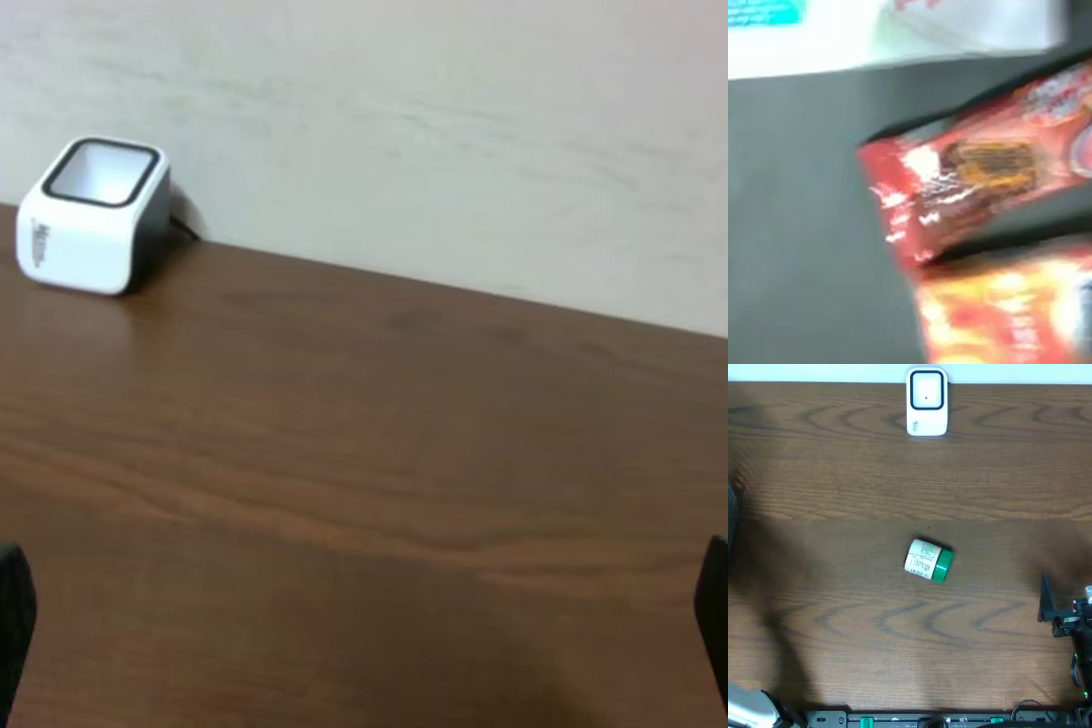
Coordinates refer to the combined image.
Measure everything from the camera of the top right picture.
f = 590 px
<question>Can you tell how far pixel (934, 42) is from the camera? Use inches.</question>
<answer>7.8in.</answer>
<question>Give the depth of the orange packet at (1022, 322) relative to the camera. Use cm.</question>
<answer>22.8cm.</answer>
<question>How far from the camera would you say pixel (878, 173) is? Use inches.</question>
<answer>8.8in.</answer>
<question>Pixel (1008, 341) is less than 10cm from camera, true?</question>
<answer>No.</answer>
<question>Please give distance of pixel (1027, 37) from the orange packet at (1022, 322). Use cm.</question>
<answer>10.5cm.</answer>
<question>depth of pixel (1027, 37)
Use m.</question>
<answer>0.203m.</answer>
